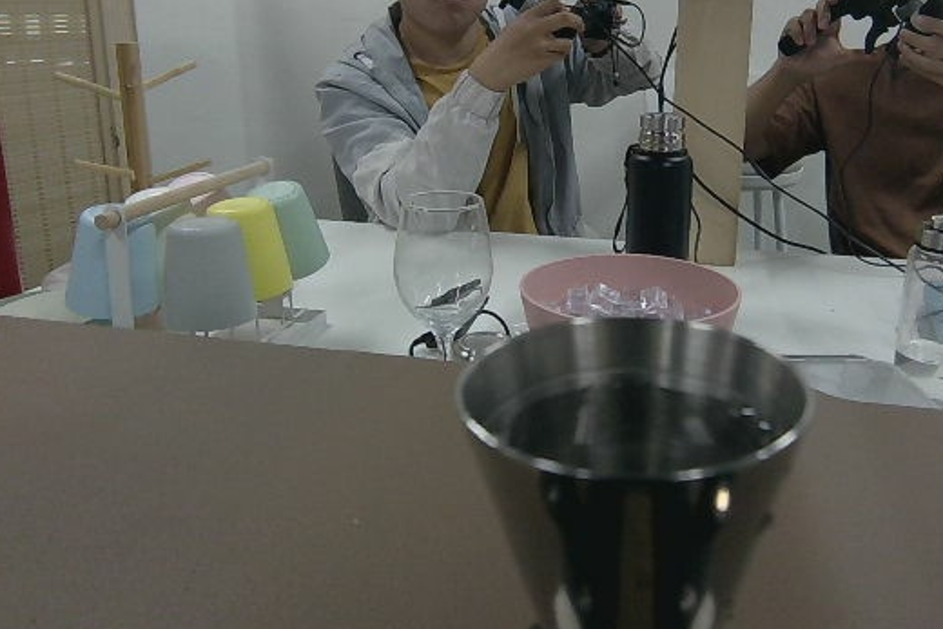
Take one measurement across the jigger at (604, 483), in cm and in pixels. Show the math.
Physical size ≈ 6.8 cm
Endpoints: (486, 483), (778, 483)
Size in the image = 778 - 486 = 292 px
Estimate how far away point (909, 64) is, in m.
1.114
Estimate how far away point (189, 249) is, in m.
0.666
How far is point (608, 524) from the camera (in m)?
0.172
